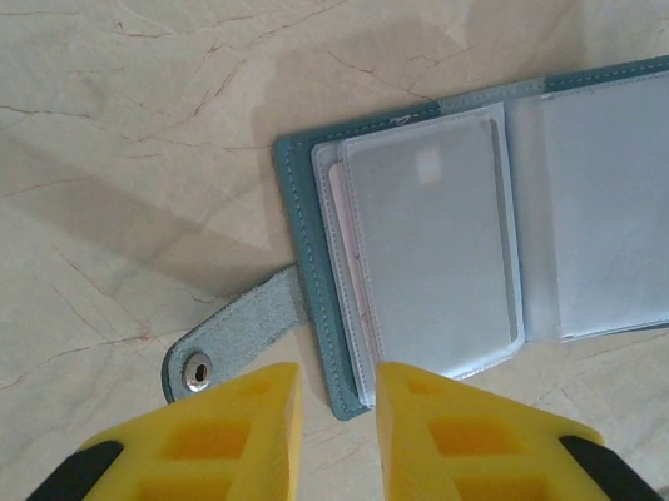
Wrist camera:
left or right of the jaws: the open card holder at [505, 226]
Right

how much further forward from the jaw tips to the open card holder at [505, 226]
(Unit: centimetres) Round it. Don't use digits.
Eight centimetres

